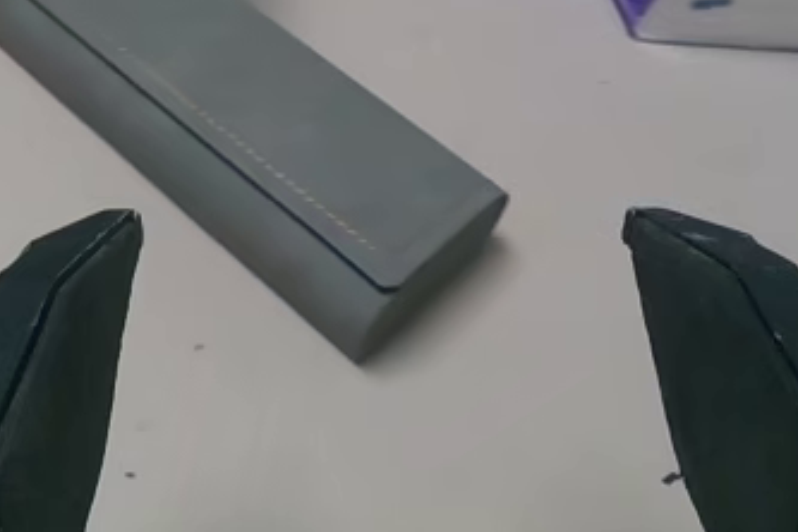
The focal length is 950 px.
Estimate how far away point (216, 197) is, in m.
0.24
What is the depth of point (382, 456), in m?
0.21
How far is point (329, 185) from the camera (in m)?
0.23
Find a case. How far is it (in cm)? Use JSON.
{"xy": [248, 133], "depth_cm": 23.9}
